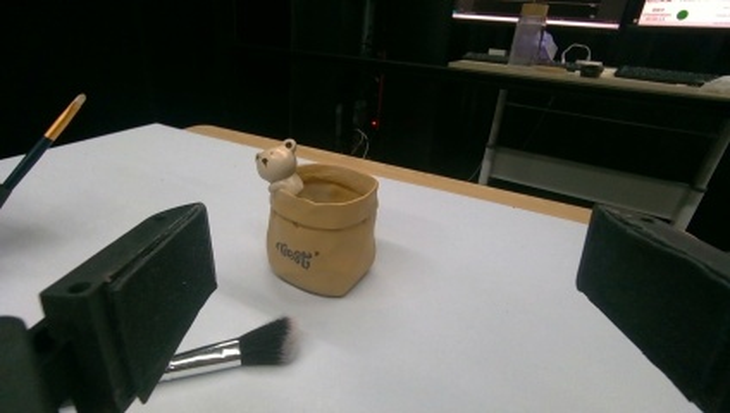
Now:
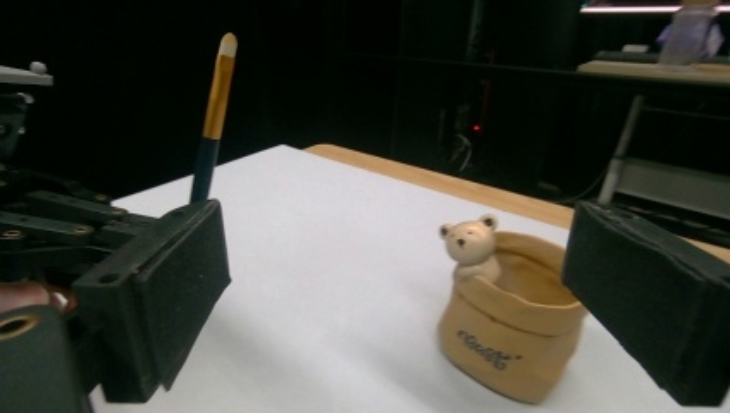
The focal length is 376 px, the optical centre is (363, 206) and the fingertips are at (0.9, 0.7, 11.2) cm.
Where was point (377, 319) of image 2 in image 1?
[220, 253]
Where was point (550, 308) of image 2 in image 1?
[330, 205]
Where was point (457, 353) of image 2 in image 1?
[278, 265]
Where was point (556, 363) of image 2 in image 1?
[350, 257]
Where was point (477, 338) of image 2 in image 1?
[287, 244]
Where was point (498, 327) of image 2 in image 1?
[300, 231]
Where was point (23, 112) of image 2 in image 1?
out of view
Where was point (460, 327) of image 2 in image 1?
[277, 240]
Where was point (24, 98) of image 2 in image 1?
out of view
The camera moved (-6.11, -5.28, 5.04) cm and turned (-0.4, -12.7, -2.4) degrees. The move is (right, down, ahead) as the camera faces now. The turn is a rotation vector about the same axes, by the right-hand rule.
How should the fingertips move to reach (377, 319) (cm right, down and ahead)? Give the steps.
Match in image 1: (220, 253)
Lens distortion: small
Without the rotation = (220, 253) rotated by (0.4, 12.7, 2.4) degrees = (308, 244)
Disparity in y = 244 - 319 = -75 px
Pixels from centre = 244 - 206 = 38 px
Depth = (focal length · move down - pixels from centre · move ahead) / disparity = (376 · (-5.28) - 38 · 5.04) / (-75) = (-1985.28 - 191.52) / (-75) = -2176.8 / (-75) = 29.0 cm
Right of the camera = (x - centre x) · depth / focal length = (377 - 363) · 29.0 / 376 = 1.1 cm
Down from the camera = (y - centre y) · depth / focal length = (319 - 206) · 29.0 / 376 = 8.7 cm
From the fingertips = (right, down, depth) - fingertips = (1.1, 8.7, 29.0) - (0.9, 0.7, 11.2) = (0.2, 8.0, 17.8) cm
Is that point where the fingertips would close? no
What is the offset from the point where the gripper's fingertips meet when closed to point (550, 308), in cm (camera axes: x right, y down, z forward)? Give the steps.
Match in image 1: (330, 205)
Lens distortion: small
Without the rotation = (330, 205) rotated by (0.4, 12.7, 2.4) degrees = (414, 203)
Disparity in x = 414 - 550 = -136 px
Pixels from centre = 414 - 363 = 51 px
Depth = (focal length · move right - pixels from centre · move ahead) / disparity = (376 · (-6.11) - 51 · 5.04) / (-136) = (-2297.36 - 257.04) / (-136) = -2554.4 / (-136) = 18.8 cm
Right of the camera = (x - centre x) · depth / focal length = (550 - 363) · 18.8 / 376 = 9.3 cm
Down from the camera = (y - centre y) · depth / focal length = (308 - 206) · 18.8 / 376 = 5.1 cm
From the fingertips = (right, down, depth) - fingertips = (9.3, 5.1, 18.8) - (0.9, 0.7, 11.2) = (8.4, 4.4, 7.6) cm
Is that point where the fingertips would close? no
